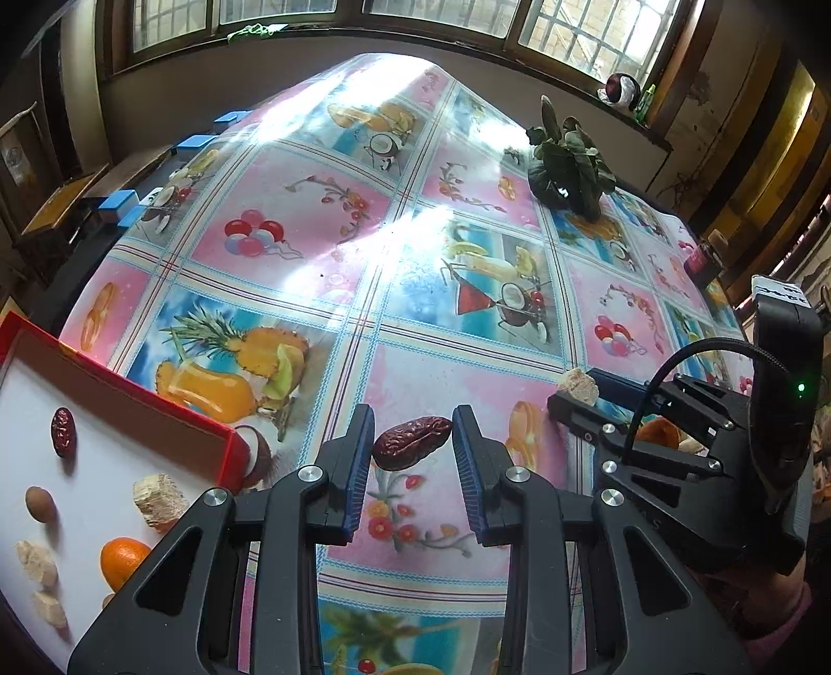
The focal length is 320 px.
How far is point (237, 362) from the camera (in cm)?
16.5
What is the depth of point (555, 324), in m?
0.225
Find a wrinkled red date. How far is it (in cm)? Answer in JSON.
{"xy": [411, 442], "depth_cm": 11.3}
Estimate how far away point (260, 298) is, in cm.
19.0
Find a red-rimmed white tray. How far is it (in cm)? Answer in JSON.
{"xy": [155, 400], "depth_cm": 11.8}
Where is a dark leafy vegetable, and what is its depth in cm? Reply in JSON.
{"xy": [568, 165], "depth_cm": 31.1}
